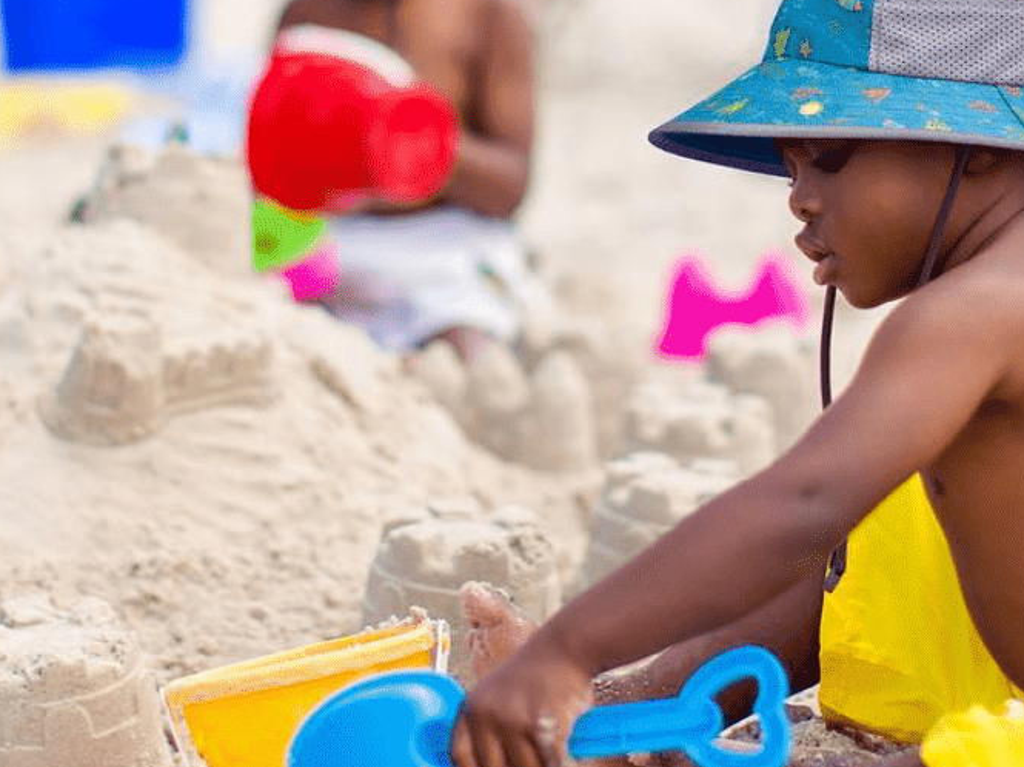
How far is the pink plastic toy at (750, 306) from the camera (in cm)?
320.9
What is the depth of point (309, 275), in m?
3.088
